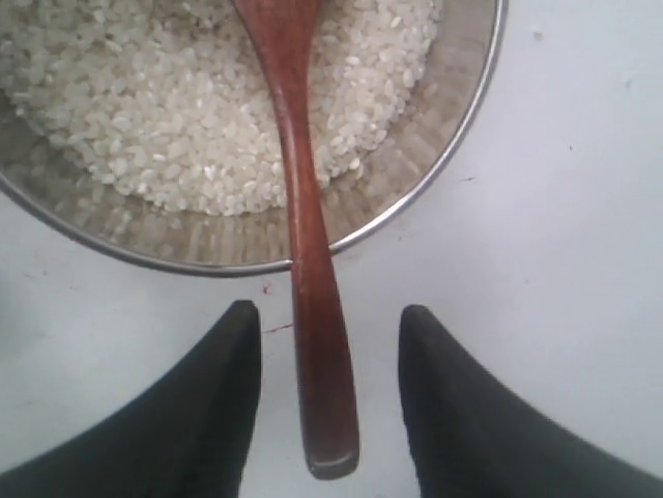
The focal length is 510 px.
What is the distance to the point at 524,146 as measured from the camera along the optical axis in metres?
0.236

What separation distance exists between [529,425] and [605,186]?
0.718ft

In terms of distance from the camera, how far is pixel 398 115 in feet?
0.555

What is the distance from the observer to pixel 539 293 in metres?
0.258

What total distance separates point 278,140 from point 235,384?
0.277 feet

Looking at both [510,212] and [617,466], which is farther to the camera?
[510,212]

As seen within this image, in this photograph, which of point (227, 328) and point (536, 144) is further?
point (536, 144)

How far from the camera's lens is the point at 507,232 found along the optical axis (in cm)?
24.4

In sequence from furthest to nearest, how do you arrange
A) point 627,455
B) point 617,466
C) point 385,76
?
1. point 627,455
2. point 385,76
3. point 617,466

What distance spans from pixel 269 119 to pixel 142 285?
8.5 cm

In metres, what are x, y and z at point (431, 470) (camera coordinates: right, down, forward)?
(0.018, 0.044, 0.093)

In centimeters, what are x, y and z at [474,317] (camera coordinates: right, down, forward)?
(7.0, 4.5, 24.8)

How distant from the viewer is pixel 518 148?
235 millimetres

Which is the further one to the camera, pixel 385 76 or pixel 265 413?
pixel 265 413

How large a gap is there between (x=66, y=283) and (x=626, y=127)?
0.850 feet

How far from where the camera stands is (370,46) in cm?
16.1

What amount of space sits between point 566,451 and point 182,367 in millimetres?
61

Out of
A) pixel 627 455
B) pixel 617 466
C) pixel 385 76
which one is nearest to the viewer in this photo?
pixel 617 466

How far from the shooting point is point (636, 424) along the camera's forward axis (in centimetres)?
30.5

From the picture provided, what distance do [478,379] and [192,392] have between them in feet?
0.156

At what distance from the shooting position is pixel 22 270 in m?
0.181

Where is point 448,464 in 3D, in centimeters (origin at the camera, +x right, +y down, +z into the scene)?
(1.9, 3.8, 8.1)

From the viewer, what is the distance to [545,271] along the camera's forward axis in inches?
10.09
